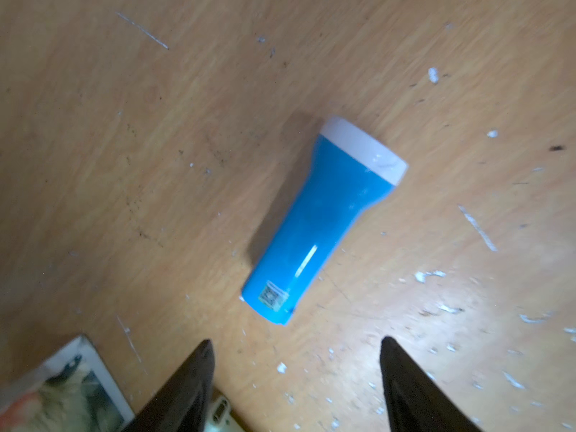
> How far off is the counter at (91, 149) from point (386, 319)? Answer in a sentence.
My estimate is 25.2 centimeters.
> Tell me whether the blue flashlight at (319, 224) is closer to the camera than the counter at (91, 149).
Yes
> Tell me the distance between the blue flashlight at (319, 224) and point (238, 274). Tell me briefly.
Around 8.2 centimeters, point to point.
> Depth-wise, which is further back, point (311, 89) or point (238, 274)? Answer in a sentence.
Point (238, 274) is the farther one.
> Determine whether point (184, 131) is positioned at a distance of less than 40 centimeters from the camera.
Yes
